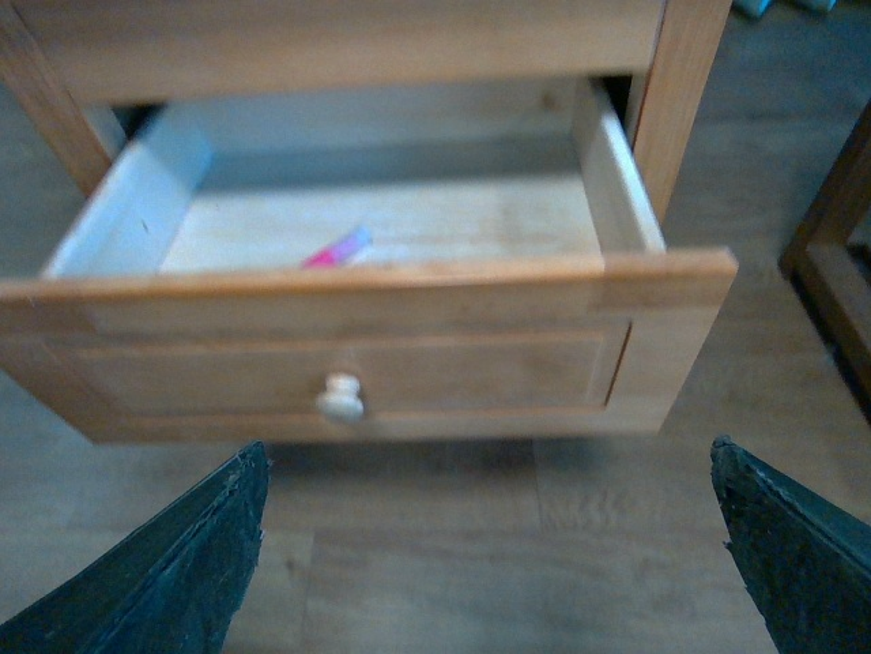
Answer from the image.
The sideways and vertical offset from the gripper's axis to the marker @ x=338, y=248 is 81 millimetres left and 74 millimetres down.
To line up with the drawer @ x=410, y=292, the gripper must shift left.
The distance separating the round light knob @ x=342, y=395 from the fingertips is 213 millimetres.
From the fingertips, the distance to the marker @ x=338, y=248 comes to 317 millimetres.
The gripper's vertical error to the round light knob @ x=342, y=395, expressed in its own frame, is 113 millimetres down.
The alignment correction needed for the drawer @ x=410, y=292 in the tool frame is 21 millimetres left and 40 millimetres down.
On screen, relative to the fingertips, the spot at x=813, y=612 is lower.
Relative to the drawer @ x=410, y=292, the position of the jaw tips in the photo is lower.
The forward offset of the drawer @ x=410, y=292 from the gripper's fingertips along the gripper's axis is 152 millimetres.
